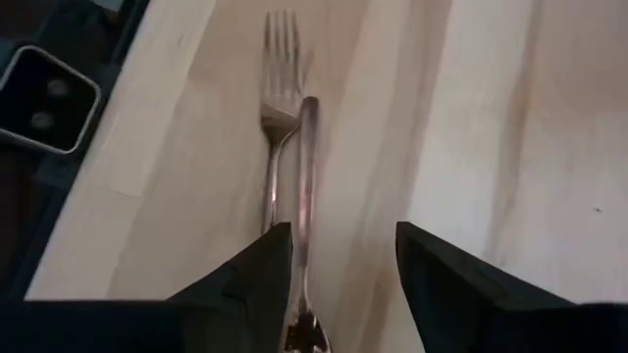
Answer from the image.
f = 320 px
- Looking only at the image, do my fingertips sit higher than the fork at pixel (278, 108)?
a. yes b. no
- b
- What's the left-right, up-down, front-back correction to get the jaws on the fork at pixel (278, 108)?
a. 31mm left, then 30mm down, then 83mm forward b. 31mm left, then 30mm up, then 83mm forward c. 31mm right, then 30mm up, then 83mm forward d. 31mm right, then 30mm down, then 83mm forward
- b
